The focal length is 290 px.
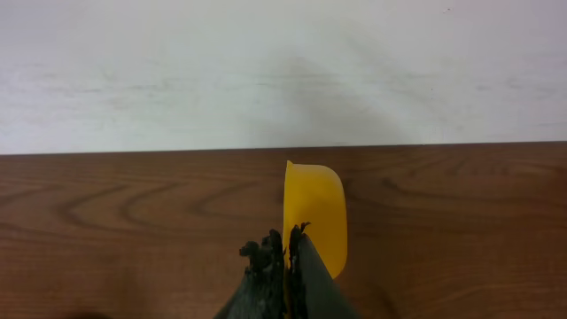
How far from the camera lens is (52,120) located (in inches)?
16.43

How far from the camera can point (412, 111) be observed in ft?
1.417

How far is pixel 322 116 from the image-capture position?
43.4 centimetres

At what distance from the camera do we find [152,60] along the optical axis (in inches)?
13.43

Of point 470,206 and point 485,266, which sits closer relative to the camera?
point 485,266

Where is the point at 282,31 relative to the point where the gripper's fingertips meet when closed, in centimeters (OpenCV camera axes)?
(0.2, -17.5, 22.2)

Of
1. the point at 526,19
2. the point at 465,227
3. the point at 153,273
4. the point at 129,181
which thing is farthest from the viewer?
the point at 129,181

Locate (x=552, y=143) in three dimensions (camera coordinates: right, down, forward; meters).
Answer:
(0.483, -0.025, 0.507)

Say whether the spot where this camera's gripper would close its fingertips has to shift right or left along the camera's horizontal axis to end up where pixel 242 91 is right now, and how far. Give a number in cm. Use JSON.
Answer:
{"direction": "left", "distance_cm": 5.1}

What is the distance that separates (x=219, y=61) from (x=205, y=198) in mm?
208

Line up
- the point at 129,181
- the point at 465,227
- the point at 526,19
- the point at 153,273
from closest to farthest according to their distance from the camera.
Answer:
the point at 526,19 → the point at 153,273 → the point at 465,227 → the point at 129,181

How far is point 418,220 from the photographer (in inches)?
16.83

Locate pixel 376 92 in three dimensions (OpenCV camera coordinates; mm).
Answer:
(134, -91, 398)

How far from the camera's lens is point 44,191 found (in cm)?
44.7

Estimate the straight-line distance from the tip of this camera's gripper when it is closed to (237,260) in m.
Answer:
0.320

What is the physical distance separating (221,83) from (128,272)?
0.280 metres

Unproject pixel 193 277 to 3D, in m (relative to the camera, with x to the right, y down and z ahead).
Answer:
(-0.115, 0.159, 0.380)

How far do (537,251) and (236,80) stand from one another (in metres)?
0.480

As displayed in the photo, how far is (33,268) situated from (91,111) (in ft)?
0.742

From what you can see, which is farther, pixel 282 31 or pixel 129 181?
pixel 129 181

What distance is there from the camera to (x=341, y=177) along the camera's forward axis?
465 millimetres

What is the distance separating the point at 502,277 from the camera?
383mm

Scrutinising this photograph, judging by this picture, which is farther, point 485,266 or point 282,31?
point 485,266

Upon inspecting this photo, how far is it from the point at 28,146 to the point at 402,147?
24.67 inches

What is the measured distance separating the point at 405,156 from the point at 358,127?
0.105m

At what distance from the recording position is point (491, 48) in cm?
34.5

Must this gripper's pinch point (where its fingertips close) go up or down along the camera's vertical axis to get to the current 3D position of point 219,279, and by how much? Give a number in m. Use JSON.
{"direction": "down", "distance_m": 0.126}
